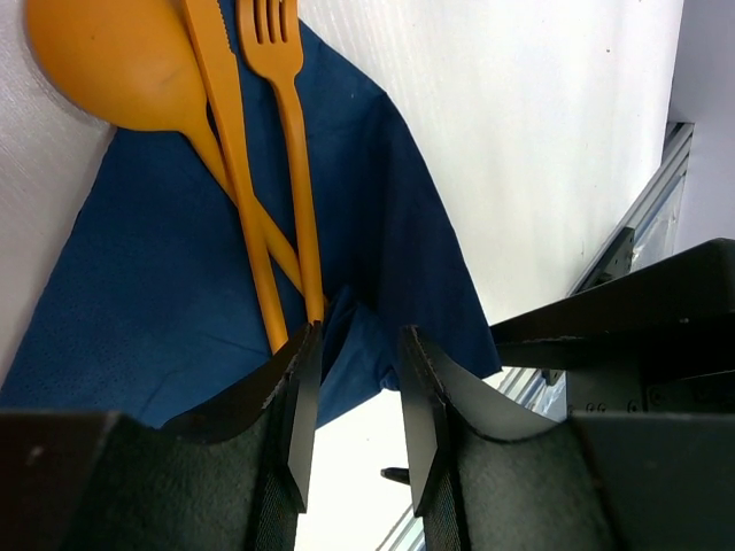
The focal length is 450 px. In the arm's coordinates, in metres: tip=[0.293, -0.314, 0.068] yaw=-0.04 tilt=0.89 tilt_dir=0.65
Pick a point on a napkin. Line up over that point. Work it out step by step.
Napkin: at (146, 324)
Spot straight below the gripper: (280, 294)
Offset right in the picture ≈ -0.049 m
Offset up in the picture ≈ 0.001 m
Picture right, in the arm's axes = (cos(yaw), sin(yaw)) = (cos(-0.04), sin(-0.04)) = (0.999, -0.040)
Picture up, in the arm's axes = (-sin(yaw), cos(yaw)) = (0.040, 0.999)
Move = offset right * picture right + offset up * picture up = -0.049 * (0.999, -0.040) + 0.001 * (0.040, 0.999) = (-0.049, 0.003) m
Target = tip + move = (0.293, -0.314) + (-0.049, 0.003) = (0.244, -0.311) m
Distance to move = sqrt((-0.049)^2 + 0.003^2) = 0.049 m
Lined up already (within 0.02 m)? 0.049 >= 0.02, so no
